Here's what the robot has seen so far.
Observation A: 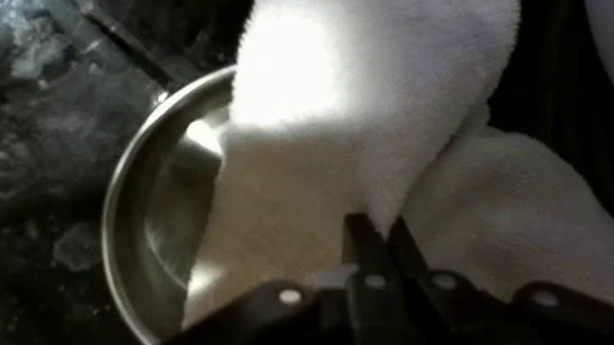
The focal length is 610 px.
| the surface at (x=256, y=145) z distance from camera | 0.175 m |
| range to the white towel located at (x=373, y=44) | 0.172 m |
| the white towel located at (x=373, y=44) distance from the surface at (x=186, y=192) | 0.082 m |
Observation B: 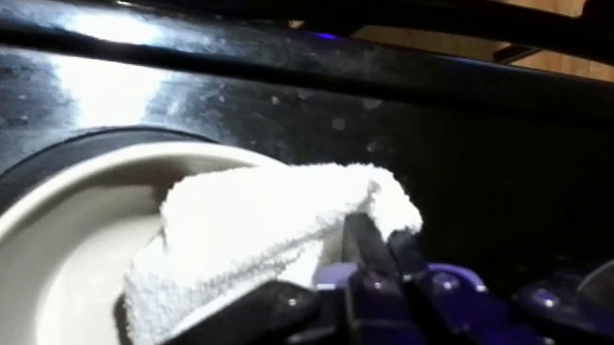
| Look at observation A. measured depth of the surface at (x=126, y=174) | 0.197 m |
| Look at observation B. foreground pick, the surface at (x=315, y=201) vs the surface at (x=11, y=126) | The surface at (x=315, y=201) |
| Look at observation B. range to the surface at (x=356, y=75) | 0.307 m |
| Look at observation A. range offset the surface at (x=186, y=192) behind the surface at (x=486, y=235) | 0.031 m |
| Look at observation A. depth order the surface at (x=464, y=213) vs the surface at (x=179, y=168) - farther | The surface at (x=179, y=168) |
